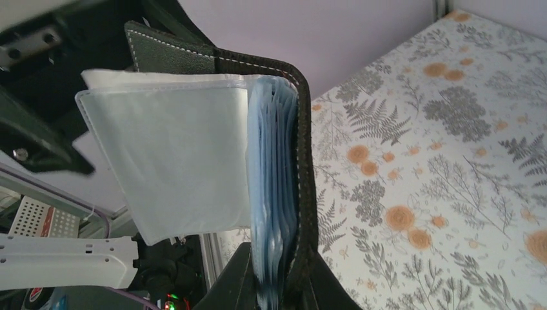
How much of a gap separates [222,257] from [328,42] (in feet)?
1.691

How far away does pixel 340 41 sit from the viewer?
0.634 meters

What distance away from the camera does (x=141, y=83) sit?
0.102 metres

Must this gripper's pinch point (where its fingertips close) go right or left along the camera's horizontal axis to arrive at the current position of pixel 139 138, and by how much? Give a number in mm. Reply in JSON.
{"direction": "left", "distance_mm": 57}

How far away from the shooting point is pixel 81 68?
0.181 metres

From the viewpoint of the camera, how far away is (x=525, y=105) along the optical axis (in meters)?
0.436

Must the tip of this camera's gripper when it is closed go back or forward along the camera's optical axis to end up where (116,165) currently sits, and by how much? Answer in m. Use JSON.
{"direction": "forward", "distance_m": 0.021}

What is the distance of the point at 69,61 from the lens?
0.175 meters

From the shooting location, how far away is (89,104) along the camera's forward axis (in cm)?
10.2

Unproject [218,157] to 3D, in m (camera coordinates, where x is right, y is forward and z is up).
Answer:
(-0.024, 0.122, 0.000)

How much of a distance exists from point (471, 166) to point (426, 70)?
0.787 ft

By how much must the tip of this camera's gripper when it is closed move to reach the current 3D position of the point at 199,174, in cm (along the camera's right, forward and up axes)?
(-3.6, 3.1, 2.6)

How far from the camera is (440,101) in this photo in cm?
51.1

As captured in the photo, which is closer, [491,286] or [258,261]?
[258,261]

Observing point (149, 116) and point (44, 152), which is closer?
point (149, 116)

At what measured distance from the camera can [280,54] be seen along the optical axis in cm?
61.1

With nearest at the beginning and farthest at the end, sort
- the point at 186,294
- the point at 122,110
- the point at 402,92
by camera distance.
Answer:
the point at 122,110
the point at 186,294
the point at 402,92

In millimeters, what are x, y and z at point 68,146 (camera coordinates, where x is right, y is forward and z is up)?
(-98, 130, 5)

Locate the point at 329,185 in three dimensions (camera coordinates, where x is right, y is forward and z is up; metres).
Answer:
(0.103, 0.521, -0.053)

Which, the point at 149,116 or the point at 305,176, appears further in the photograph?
the point at 149,116

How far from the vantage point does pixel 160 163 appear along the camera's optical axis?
12.0cm

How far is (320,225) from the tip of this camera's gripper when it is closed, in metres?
0.407

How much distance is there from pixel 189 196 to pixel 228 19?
0.493 meters

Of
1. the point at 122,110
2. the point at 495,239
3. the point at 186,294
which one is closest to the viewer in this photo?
the point at 122,110

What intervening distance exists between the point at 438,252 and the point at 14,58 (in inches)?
18.87

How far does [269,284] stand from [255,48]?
58.4 cm

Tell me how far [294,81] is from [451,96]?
53.1cm
